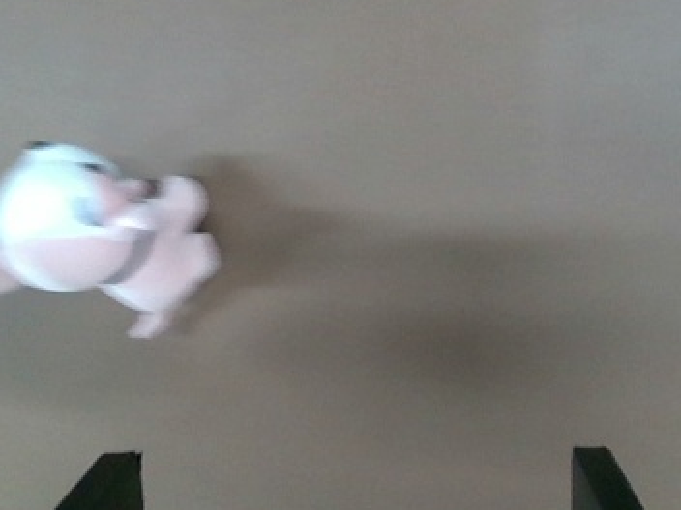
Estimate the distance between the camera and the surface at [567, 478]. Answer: 614 millimetres.
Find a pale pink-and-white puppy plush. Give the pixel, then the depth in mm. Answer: [93, 236], 562 millimetres
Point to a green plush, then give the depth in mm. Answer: The camera can't see the green plush from here.
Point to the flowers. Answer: No flowers in view, so I can't say.
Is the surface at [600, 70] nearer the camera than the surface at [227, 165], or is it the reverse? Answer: The surface at [600, 70].
